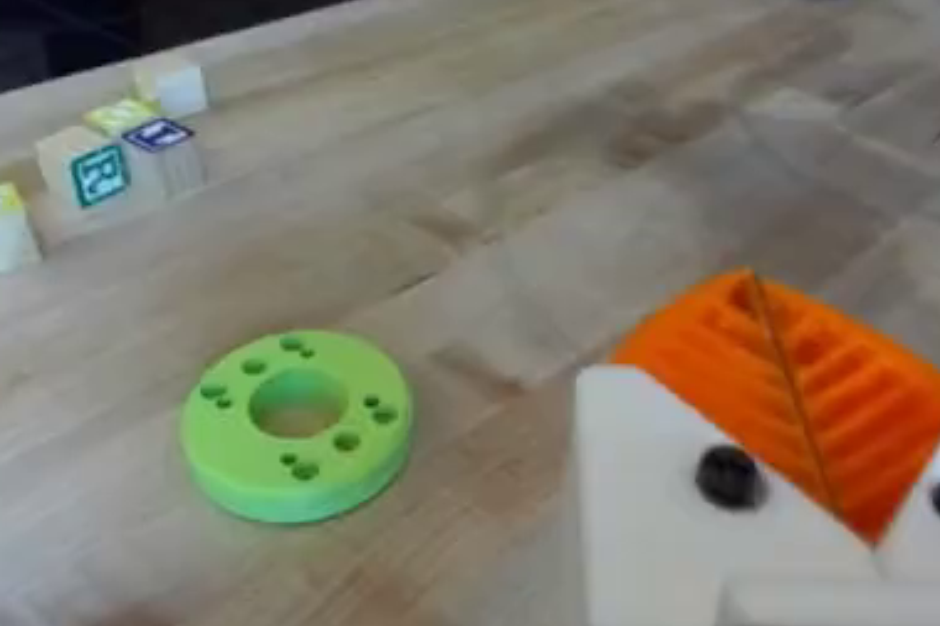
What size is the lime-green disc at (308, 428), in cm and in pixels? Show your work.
Actual size: about 8.9 cm
Edge pixels: (181, 428), (411, 428)
Apparent size = 411 - 181 = 230 px
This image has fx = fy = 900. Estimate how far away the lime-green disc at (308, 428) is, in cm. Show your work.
Depth = focal length * actual size / apparent size = 900 * 8.9 / 230 = 34.8 cm
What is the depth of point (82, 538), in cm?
33.0
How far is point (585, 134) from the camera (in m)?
0.595
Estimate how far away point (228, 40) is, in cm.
66.7
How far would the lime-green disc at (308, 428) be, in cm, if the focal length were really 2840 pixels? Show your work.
Depth = focal length * actual size / apparent size = 2840 * 8.9 / 230 = 109.9 cm
